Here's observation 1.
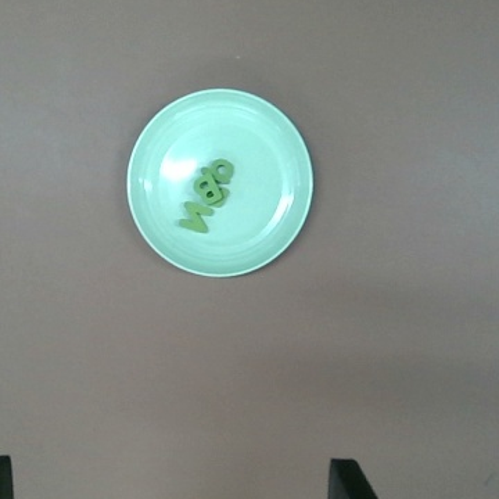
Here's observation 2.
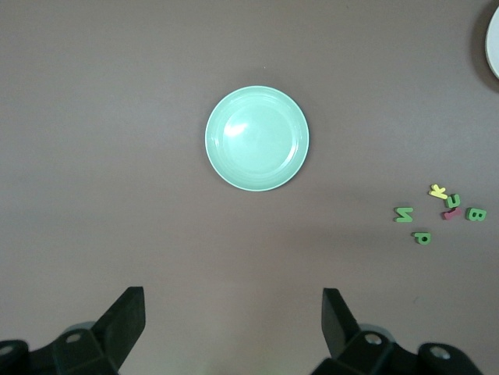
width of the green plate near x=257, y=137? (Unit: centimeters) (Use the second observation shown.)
The breadth of the green plate near x=257, y=137 is about 20.1 cm.

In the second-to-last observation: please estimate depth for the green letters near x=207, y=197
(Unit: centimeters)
As far as I can tell, the green letters near x=207, y=197 are 59.1 cm from the camera.

